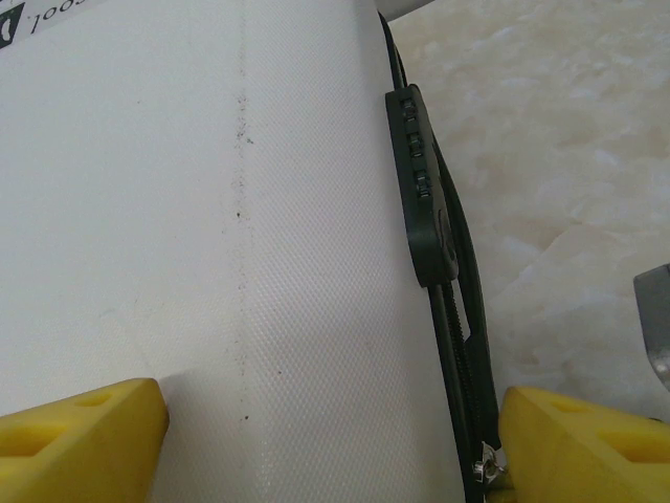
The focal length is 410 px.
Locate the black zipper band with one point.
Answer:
(460, 313)

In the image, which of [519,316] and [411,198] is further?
[519,316]

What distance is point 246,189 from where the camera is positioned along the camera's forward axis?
11.3 centimetres

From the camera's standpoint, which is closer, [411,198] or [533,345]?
[411,198]

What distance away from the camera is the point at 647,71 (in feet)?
0.952

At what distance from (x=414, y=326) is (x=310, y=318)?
0.082ft

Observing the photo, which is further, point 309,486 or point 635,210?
point 635,210

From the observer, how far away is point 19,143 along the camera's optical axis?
153mm

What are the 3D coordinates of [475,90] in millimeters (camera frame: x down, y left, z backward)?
(-134, -121, -334)

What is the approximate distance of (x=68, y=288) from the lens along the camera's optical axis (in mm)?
121

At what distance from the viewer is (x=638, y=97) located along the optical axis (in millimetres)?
286

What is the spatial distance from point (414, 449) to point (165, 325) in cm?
6.8

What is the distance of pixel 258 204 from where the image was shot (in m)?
0.110

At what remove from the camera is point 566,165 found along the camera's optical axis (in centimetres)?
28.9

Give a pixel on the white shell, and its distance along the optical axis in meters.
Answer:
(209, 210), 0.114 meters

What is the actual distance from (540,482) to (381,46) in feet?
0.407

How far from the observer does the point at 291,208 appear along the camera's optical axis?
108mm

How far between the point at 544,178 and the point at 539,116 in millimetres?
52

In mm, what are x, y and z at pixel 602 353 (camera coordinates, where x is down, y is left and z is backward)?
(59, -165, -245)
